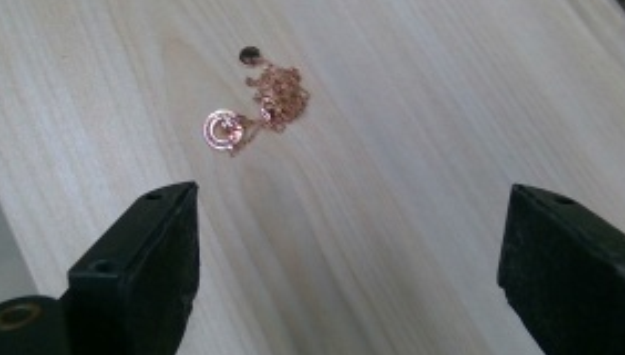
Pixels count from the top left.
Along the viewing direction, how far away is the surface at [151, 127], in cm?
15.1 centimetres
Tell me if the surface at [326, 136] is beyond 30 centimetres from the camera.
No
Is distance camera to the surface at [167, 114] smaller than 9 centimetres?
No
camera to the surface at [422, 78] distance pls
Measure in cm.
15.3 centimetres
